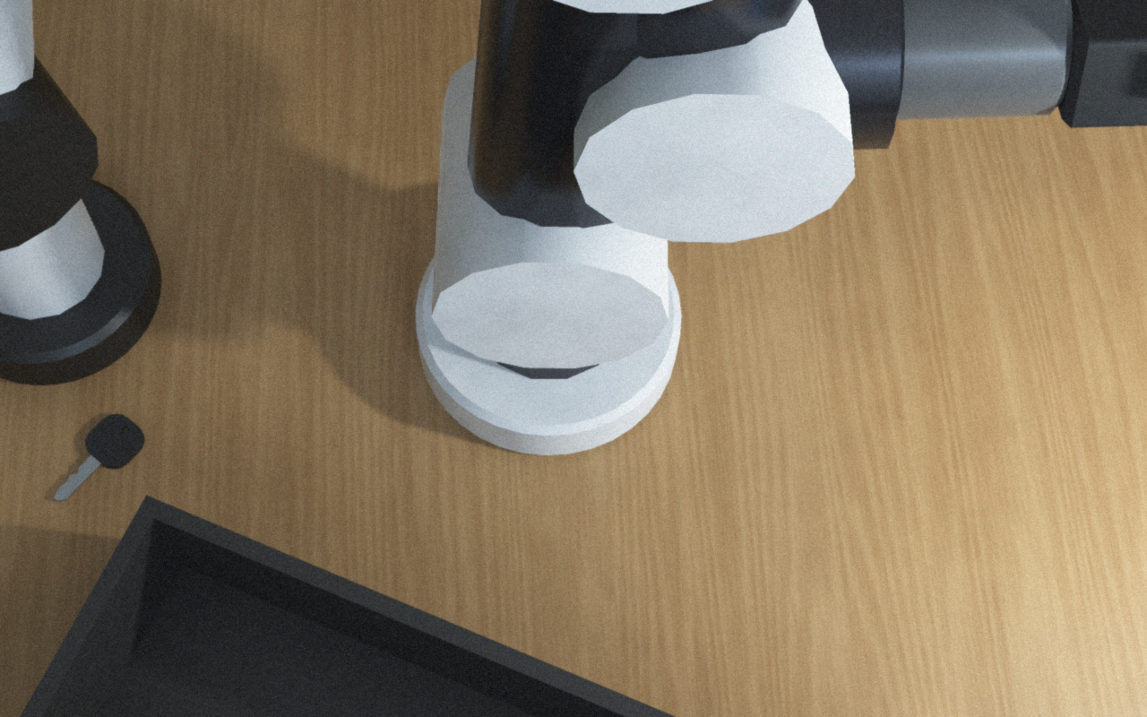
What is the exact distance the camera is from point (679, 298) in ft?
2.96

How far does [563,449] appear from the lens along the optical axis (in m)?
0.85

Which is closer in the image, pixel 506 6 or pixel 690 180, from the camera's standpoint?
pixel 506 6

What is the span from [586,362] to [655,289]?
0.257ft

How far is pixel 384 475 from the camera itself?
33.56 inches

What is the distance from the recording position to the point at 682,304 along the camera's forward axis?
902 millimetres

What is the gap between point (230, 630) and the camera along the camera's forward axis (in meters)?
0.81

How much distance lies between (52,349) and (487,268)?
277 millimetres

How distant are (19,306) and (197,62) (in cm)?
20.7

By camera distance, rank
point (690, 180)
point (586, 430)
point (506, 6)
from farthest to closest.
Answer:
point (586, 430) > point (690, 180) > point (506, 6)

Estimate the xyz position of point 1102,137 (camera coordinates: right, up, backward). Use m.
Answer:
(0.315, 0.131, -0.958)

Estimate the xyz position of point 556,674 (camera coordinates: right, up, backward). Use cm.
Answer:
(-0.8, -14.4, -73.3)

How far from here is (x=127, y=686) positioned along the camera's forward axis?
2.616 feet

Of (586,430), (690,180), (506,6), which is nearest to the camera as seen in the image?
(506,6)

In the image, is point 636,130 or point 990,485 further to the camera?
point 990,485

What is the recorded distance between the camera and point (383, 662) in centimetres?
80.6

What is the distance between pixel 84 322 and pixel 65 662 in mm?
198

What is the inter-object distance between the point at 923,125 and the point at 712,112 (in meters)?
0.41

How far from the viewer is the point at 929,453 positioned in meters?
0.87

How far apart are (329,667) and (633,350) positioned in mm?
221

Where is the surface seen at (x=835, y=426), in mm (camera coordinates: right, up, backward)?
(142, -37, -872)

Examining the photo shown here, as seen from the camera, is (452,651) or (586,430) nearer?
(452,651)

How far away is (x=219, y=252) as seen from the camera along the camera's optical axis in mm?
907
